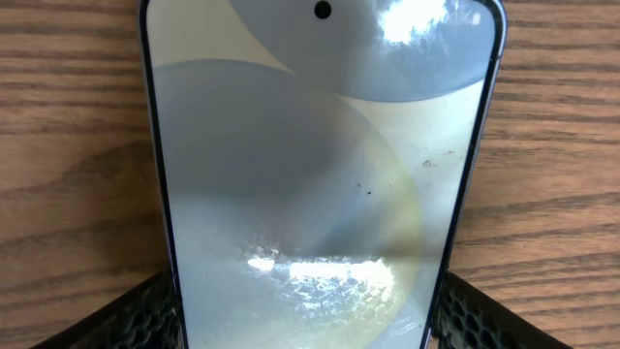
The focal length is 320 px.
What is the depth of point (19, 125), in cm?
8.1
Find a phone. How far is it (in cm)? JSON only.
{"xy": [320, 97], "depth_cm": 6.8}
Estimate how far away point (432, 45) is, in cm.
6.5
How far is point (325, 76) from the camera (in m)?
0.066
